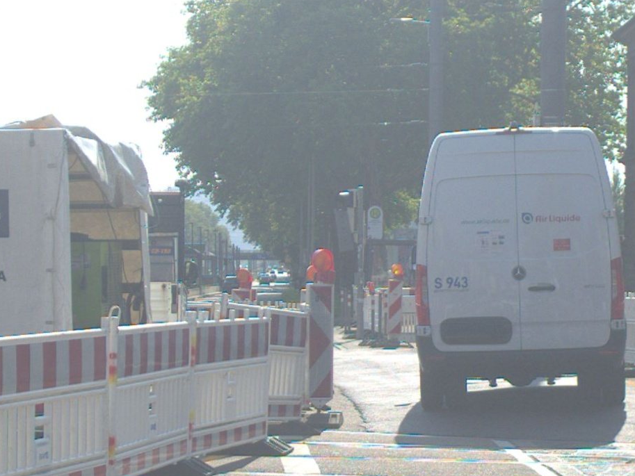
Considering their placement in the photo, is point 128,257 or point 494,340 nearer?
point 128,257

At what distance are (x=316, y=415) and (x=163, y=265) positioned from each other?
6.48 ft

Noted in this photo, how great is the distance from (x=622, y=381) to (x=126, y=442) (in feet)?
30.2

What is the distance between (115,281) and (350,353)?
2608 millimetres

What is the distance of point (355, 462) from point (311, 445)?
1514mm

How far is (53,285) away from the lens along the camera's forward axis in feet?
57.3

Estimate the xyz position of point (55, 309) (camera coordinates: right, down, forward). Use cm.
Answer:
(-191, 52, 1744)

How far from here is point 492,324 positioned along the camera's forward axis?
21805 mm

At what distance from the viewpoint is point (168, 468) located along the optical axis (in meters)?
14.8

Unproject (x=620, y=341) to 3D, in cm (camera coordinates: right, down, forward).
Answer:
(275, 93, 2165)

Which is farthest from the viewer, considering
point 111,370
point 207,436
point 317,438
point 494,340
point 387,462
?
point 494,340

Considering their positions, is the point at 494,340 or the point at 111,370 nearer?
the point at 111,370

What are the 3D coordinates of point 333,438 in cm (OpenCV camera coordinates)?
(13, 167, 1986)

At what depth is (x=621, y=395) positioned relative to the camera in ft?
73.9

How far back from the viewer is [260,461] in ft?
57.4

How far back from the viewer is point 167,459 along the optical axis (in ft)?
48.6

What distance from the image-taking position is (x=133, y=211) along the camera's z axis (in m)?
21.1

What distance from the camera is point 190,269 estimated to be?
2540 centimetres

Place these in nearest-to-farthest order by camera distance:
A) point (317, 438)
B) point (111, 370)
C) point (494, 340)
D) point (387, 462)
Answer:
point (111, 370)
point (387, 462)
point (317, 438)
point (494, 340)

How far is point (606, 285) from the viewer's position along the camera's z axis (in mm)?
21657

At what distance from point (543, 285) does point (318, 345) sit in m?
2.63

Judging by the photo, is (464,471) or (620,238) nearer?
(464,471)

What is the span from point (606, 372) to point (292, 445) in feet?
17.1
